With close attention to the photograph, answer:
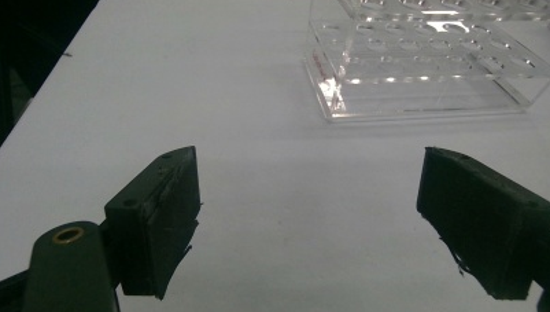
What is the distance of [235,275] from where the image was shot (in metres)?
0.126

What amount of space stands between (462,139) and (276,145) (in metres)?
0.123

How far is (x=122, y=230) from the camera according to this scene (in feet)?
0.204

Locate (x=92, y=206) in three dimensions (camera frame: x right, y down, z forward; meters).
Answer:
(-0.089, 0.025, 0.145)

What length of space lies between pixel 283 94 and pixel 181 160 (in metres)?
0.144

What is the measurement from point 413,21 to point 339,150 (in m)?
0.079

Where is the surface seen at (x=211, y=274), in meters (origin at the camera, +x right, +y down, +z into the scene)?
(-0.027, 0.050, 0.126)

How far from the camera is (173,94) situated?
0.209 metres

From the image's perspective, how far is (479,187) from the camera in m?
0.076

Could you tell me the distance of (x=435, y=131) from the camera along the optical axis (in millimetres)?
197

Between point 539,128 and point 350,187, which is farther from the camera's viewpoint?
point 539,128

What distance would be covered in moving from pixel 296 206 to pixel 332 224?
0.78 inches

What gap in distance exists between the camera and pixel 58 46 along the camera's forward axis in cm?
108.9

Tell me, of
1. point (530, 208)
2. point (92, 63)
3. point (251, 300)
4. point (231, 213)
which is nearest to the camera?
point (530, 208)

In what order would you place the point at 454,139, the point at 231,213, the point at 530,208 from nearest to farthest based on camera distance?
1. the point at 530,208
2. the point at 231,213
3. the point at 454,139

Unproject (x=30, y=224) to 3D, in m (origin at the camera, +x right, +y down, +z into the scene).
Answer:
(-0.113, 0.032, 0.137)

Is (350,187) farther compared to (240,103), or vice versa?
(240,103)

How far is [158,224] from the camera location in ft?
0.217

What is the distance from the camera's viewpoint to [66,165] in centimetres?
16.2

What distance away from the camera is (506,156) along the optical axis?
184 mm

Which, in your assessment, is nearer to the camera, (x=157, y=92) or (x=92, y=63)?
(x=157, y=92)

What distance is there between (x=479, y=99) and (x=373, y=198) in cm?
13.2

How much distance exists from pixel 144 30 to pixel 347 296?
27.0 cm
